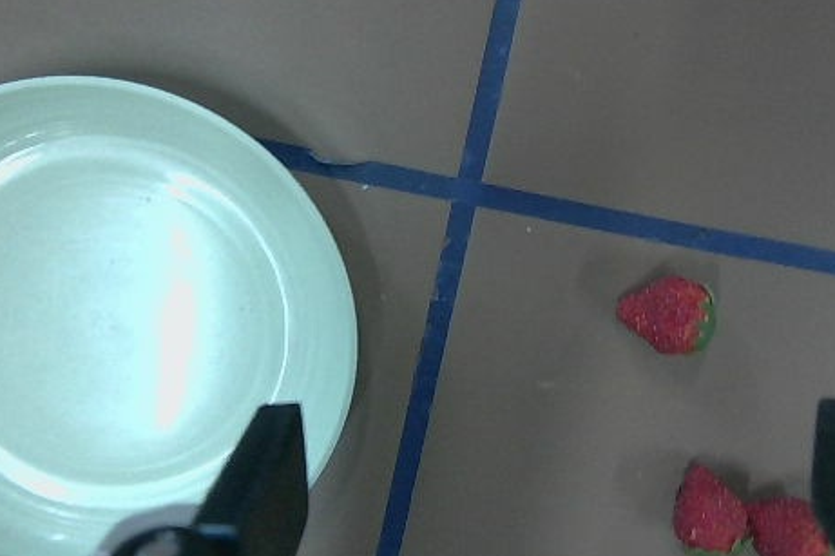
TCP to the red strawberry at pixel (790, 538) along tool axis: 7 inches
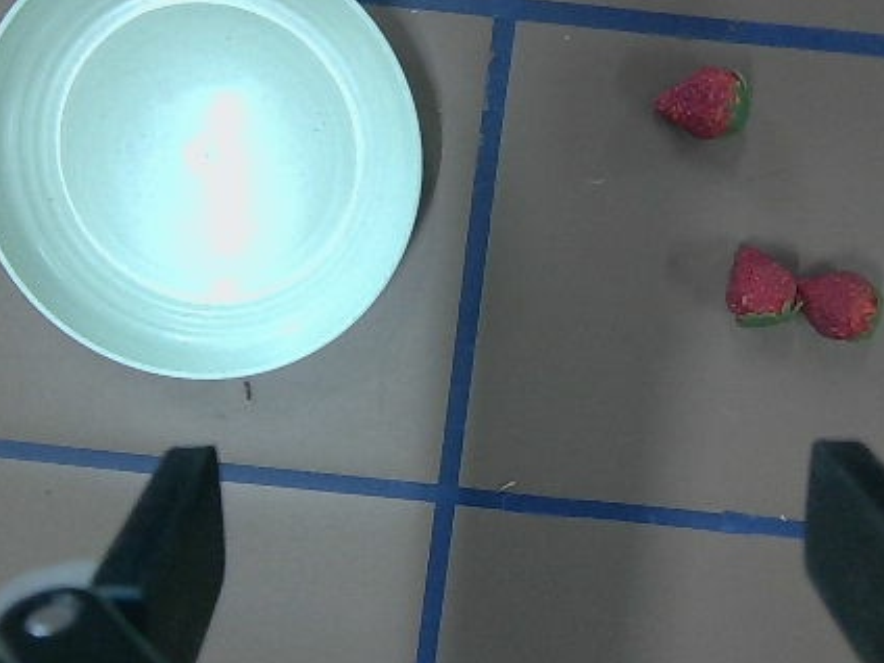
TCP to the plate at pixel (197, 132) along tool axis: 11 inches
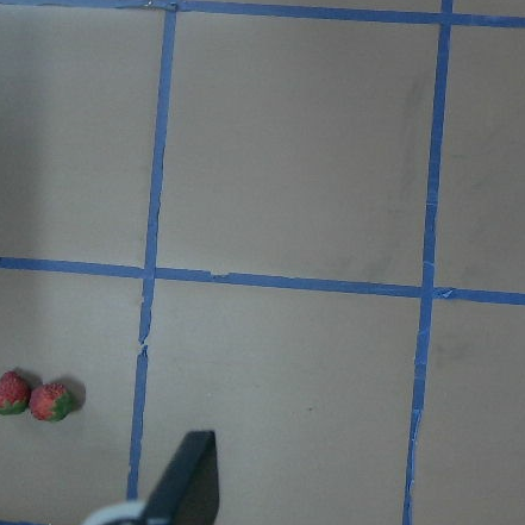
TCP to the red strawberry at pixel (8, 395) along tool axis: 12 inches
